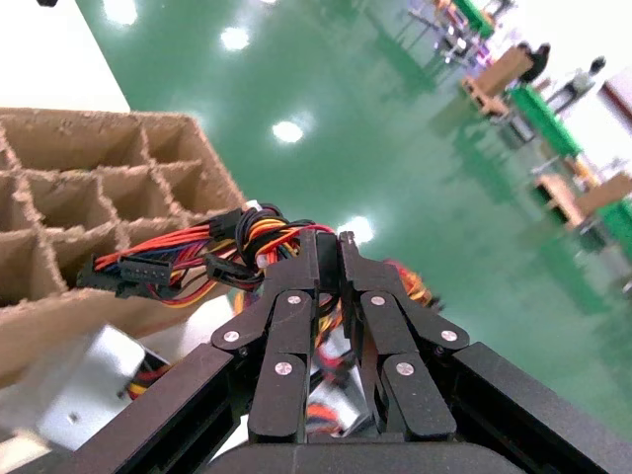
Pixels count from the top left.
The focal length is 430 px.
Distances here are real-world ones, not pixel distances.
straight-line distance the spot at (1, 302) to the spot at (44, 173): 6.7 inches
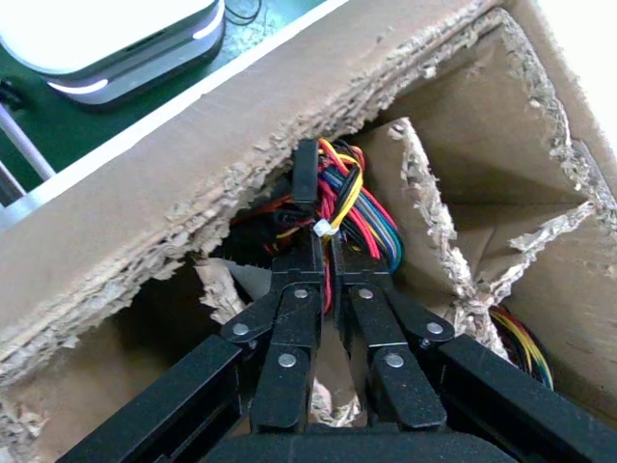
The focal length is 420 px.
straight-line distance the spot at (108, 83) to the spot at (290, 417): 32.3 inches
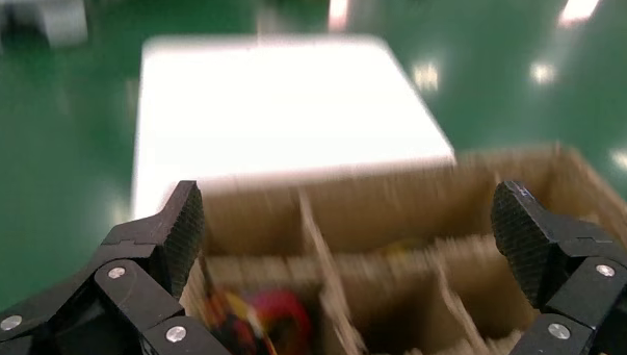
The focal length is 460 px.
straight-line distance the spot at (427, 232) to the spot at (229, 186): 7.8 inches
